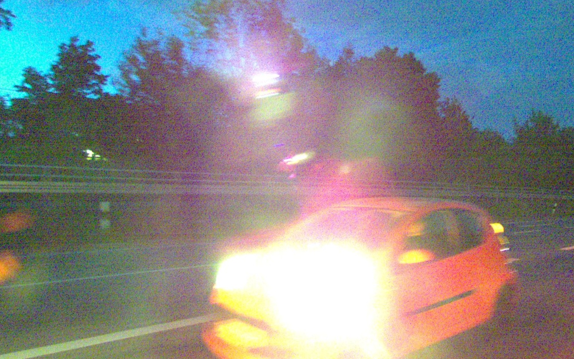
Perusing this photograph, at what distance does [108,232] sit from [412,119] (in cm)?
2331

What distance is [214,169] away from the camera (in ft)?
65.8

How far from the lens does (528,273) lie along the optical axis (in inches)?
334

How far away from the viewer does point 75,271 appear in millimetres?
8466

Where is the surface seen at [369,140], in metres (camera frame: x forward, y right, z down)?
(26.23, 4.87, -2.20)

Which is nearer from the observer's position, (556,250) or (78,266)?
(78,266)

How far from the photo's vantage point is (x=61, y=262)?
9.52m

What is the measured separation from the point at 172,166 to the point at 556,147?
44.5 meters

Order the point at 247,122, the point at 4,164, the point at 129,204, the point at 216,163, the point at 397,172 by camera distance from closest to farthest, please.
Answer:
the point at 4,164
the point at 129,204
the point at 216,163
the point at 247,122
the point at 397,172

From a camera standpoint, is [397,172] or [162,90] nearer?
[162,90]

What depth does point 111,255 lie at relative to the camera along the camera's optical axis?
34.8 feet

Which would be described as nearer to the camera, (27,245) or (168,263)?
(168,263)

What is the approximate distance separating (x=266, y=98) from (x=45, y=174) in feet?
42.1

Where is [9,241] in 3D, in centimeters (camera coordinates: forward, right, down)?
(1085, -675, 145)

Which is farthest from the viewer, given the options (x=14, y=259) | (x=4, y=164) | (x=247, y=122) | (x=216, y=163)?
(x=247, y=122)

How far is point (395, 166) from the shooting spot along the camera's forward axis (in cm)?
2807

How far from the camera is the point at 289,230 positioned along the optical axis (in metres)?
4.63

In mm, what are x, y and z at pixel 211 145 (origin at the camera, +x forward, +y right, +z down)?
(20387, -3454, -1506)

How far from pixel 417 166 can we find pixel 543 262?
1950 centimetres

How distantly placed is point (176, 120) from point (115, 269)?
11.2 meters

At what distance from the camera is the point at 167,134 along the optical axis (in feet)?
63.3

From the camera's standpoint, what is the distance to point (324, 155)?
2413 cm

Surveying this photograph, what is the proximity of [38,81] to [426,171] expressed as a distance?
31.4 meters
